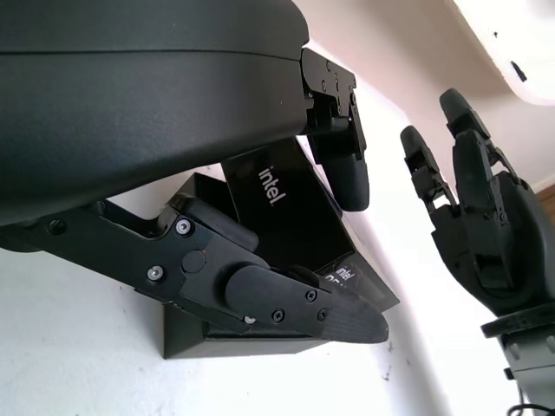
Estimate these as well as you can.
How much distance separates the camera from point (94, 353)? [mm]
Around 129 mm
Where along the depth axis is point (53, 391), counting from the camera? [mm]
Around 116 mm
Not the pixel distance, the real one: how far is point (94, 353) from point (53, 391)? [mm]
Around 17 mm
